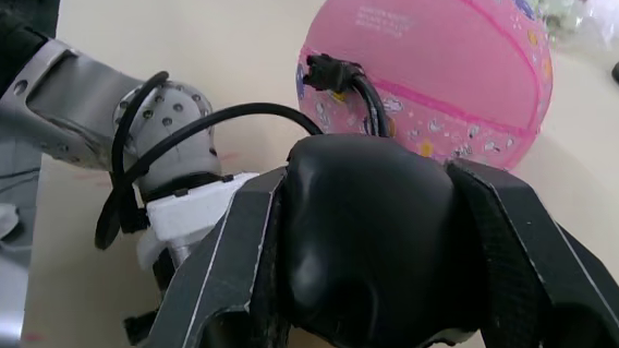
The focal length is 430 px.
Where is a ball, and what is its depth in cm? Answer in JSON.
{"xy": [451, 47], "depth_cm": 23.8}
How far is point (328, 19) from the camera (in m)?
0.28
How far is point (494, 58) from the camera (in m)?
0.24
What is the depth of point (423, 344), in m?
0.07
